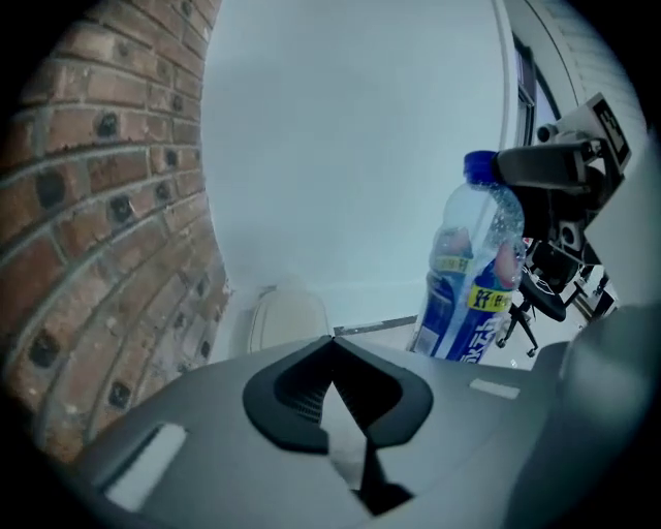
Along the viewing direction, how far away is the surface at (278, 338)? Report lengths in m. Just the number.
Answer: 0.34
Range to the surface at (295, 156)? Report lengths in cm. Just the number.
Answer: 34
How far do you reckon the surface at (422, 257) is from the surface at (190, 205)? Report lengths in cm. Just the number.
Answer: 79
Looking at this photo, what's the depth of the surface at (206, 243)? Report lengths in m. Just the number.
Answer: 0.35
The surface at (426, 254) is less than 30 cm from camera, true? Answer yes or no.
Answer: no
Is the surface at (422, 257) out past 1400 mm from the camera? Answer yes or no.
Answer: no
